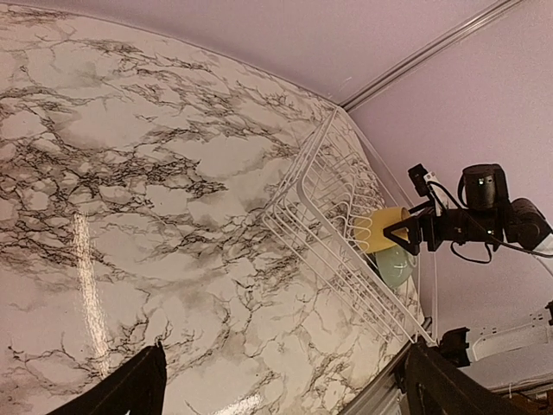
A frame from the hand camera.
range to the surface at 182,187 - 0.362 metres
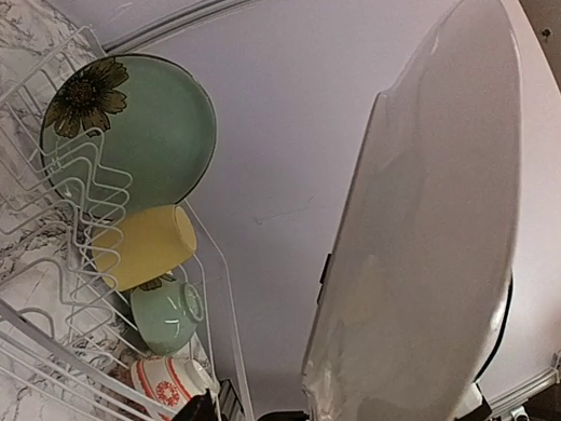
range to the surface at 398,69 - 0.667 metres
